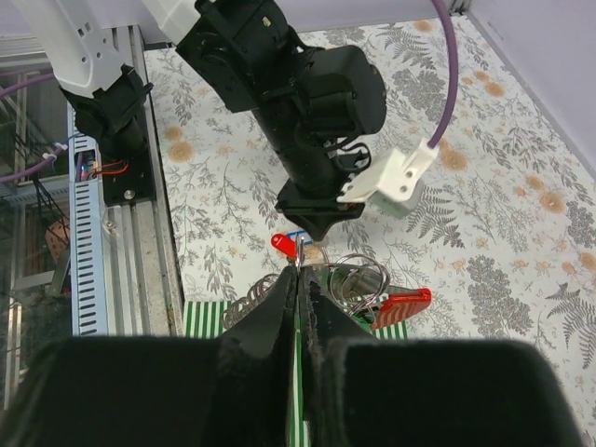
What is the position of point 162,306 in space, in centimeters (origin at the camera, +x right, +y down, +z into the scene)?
(-17.6, 10.0, 46.1)

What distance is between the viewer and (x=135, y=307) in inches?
18.02

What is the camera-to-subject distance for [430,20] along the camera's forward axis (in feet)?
2.62

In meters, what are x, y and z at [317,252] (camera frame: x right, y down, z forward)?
(0.022, 0.035, 0.515)

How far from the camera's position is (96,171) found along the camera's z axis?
53.9cm

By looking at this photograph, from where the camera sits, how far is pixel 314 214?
40.5 cm

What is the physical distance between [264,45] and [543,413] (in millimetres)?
303

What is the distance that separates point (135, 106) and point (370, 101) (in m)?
0.33

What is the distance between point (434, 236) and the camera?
1.790 feet

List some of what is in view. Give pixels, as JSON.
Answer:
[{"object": "keyring", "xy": [358, 279]}]

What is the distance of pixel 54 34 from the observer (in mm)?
366

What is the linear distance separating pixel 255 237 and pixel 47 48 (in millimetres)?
320

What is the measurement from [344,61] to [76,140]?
19.16 inches

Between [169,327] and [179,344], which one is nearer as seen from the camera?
[179,344]

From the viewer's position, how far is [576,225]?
1.900 ft

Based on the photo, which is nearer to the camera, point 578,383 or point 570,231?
point 578,383

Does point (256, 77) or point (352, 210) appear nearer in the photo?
point (256, 77)

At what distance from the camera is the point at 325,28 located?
0.81 meters
